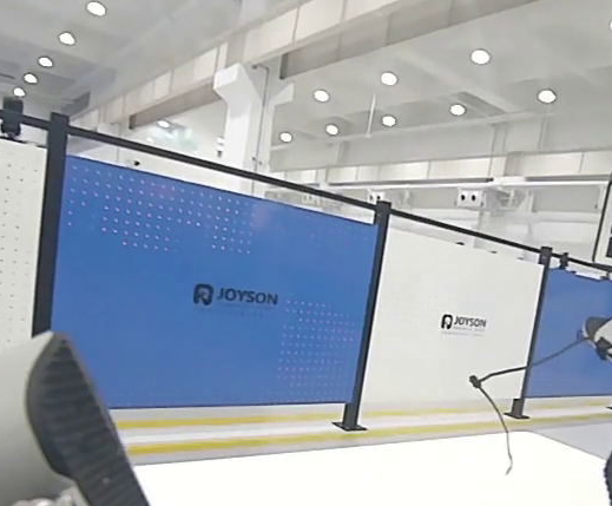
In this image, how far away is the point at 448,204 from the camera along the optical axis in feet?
19.18

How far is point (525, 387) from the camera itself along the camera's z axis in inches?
137.18

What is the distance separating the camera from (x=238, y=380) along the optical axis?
2434mm

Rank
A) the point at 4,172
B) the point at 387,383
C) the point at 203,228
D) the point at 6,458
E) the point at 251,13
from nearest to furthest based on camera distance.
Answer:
the point at 6,458 → the point at 4,172 → the point at 203,228 → the point at 387,383 → the point at 251,13

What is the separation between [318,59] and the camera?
6.06 m

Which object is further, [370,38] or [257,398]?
[370,38]

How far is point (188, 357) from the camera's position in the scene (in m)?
2.31

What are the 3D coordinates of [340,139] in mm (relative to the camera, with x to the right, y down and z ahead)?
(386, -1212, 6395)

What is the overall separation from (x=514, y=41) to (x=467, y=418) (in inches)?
144.51

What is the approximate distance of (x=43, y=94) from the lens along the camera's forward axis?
6.84 metres

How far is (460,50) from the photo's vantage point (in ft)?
18.34

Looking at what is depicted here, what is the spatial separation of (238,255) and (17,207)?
0.81 meters

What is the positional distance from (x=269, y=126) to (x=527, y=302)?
11.623ft

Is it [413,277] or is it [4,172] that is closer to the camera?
[4,172]

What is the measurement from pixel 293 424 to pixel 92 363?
1.09 meters

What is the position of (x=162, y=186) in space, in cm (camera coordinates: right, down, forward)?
(-52.4, -23.7, 218.3)

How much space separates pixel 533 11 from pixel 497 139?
4.430 feet

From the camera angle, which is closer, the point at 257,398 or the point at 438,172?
the point at 257,398

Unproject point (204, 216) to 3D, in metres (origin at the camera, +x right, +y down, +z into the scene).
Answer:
(-0.387, -0.137, 2.275)

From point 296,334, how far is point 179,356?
0.54 m

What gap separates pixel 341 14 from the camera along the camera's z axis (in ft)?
18.10

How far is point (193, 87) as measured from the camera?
20.848ft

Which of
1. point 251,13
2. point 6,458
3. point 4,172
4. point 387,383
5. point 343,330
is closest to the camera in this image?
point 6,458
